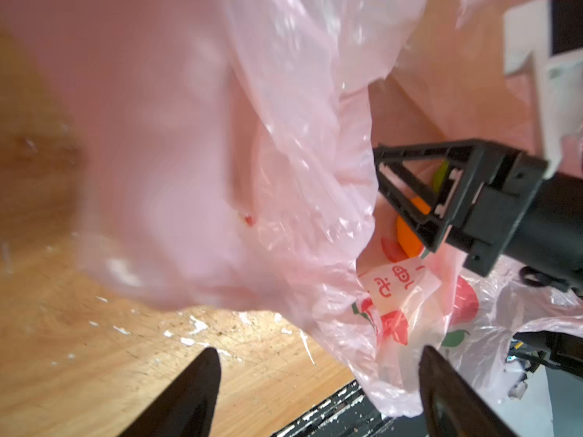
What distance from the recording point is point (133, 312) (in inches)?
8.47

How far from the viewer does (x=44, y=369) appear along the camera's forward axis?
19.9cm

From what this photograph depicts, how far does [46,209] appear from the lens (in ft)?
0.645

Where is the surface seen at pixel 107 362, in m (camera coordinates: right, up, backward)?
(-0.136, -0.101, -0.211)

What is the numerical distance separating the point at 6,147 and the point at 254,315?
0.682 feet

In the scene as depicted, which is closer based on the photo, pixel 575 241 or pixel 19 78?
pixel 575 241

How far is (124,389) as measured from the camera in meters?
0.215

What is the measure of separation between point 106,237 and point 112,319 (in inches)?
2.31

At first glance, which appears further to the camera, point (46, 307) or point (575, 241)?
point (46, 307)

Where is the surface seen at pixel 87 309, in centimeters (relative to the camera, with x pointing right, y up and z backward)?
(-14.7, -6.2, -20.6)

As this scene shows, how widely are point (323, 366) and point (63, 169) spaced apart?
0.273 metres

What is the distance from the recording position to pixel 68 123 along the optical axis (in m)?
0.199

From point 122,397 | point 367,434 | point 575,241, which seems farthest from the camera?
point 367,434

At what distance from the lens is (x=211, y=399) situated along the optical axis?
0.097m

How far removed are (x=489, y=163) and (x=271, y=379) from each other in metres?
0.245

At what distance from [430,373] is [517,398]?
0.470 meters

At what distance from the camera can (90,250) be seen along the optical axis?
205mm

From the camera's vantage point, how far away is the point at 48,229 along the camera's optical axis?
0.648 feet

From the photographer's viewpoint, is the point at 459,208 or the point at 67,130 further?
the point at 67,130

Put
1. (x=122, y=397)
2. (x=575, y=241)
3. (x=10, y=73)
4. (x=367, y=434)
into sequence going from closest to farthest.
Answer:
1. (x=575, y=241)
2. (x=10, y=73)
3. (x=122, y=397)
4. (x=367, y=434)

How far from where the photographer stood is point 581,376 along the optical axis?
0.922ft

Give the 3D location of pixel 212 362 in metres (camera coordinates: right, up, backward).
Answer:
(-0.028, -0.048, -0.097)
